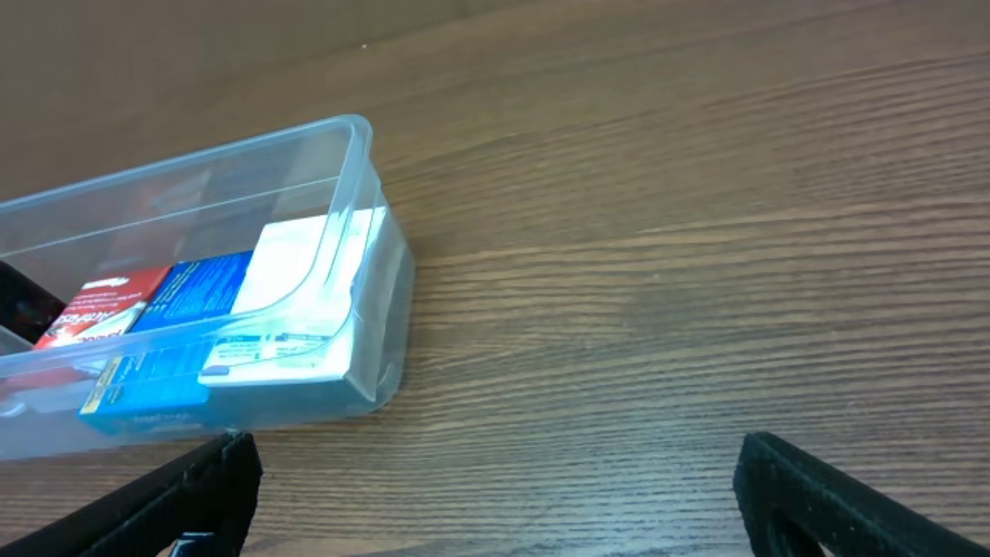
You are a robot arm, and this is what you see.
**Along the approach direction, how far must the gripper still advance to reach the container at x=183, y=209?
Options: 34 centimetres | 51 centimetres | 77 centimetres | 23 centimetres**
23 centimetres

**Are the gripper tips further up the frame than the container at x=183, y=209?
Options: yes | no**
no

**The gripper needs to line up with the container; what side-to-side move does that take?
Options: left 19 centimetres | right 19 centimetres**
left 19 centimetres

